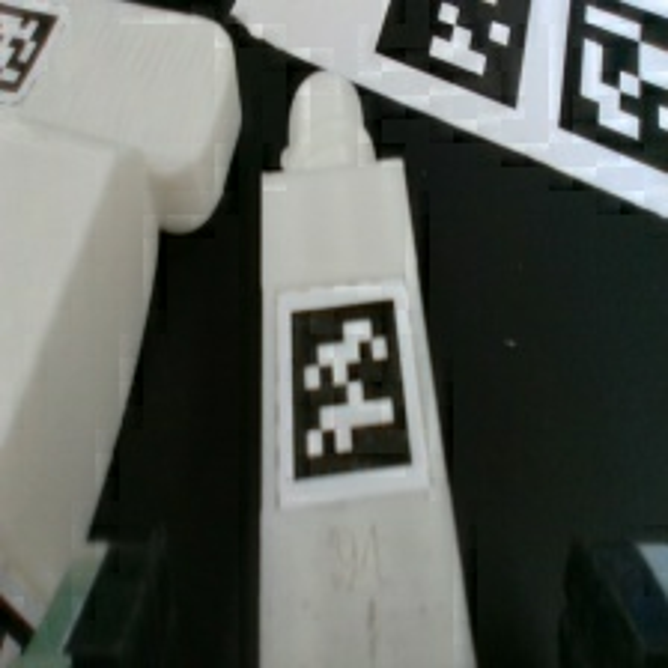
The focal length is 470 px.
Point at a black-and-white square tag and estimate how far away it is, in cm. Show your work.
Pixel: (472, 46)
Edge pixels: (381, 36), (523, 54)
Span in the image = sqrt((523 - 381)^2 + (54 - 36)^2) = 143 px
Real span ≈ 4.9 cm
Depth = focal length * real span / span in the image = 470 * 4.9 / 143 = 16.1 cm
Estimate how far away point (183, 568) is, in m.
0.102
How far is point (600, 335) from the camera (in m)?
0.122
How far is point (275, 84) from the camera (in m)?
0.157
